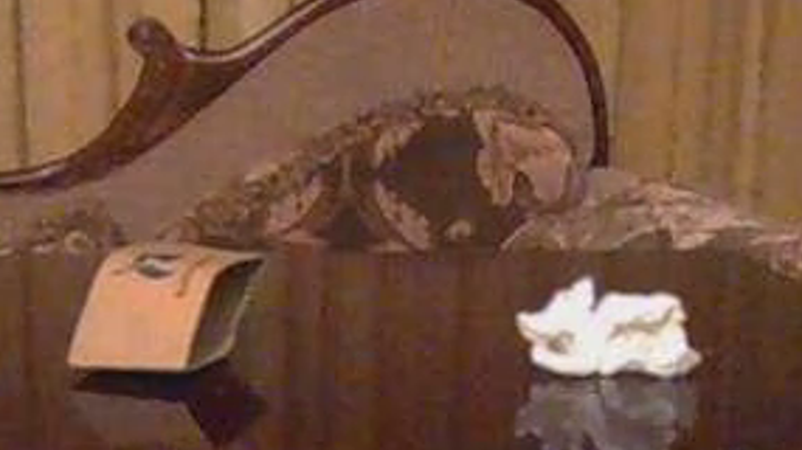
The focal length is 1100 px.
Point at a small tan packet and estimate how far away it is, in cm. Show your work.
Position in the image: (164, 302)
Endpoints: (85, 306), (243, 306)
Size in the image = 243 − 85 = 158 px
True size ≈ 7.6 cm
Distance = focal length × true size ÷ size in the image = 1100 × 7.6 ÷ 158 = 52.9 cm
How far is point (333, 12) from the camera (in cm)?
190.7
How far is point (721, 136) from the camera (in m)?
2.628
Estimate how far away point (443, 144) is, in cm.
168.7
